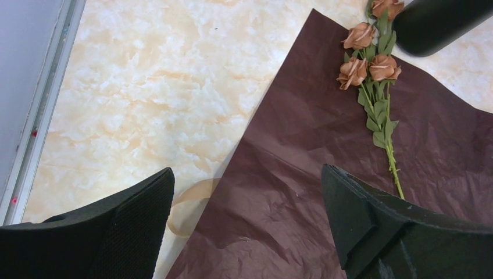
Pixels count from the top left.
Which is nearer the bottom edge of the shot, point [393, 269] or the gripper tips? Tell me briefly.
Point [393, 269] is nearer the bottom of the shot than the gripper tips.
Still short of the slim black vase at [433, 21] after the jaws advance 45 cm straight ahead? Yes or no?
no
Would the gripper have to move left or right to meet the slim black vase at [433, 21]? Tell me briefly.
Relative to the end effector, the slim black vase at [433, 21] falls on the right.
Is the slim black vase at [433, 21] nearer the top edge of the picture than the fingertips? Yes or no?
Yes.
